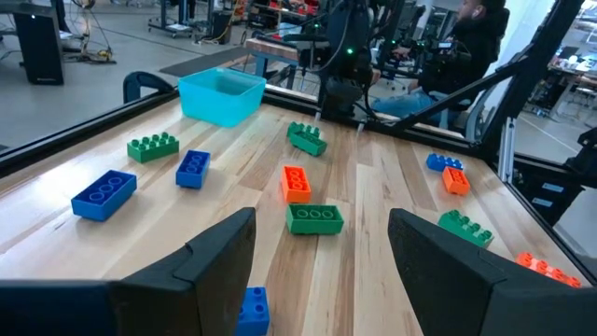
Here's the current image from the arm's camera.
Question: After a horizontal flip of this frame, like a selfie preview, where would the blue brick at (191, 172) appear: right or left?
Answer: right

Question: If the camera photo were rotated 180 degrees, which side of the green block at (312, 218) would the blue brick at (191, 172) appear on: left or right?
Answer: right

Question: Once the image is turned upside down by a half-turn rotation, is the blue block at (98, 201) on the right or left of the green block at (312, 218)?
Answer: right

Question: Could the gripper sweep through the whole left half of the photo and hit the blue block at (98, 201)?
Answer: yes

